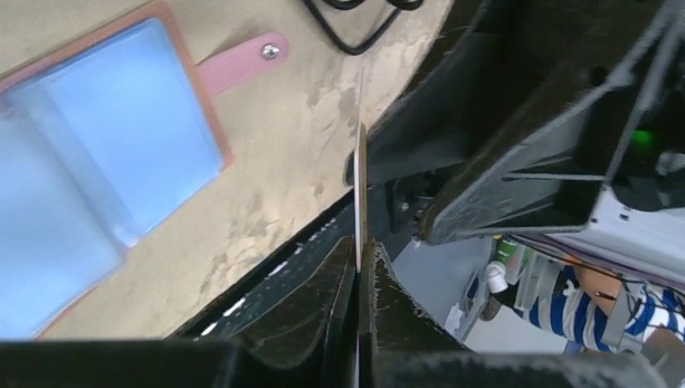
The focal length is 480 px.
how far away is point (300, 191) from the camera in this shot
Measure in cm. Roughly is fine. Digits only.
38
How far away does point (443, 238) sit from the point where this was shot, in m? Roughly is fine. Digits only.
0.16
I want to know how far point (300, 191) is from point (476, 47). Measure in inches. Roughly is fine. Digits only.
9
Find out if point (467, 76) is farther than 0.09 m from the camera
Yes.
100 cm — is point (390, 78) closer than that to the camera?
Yes.
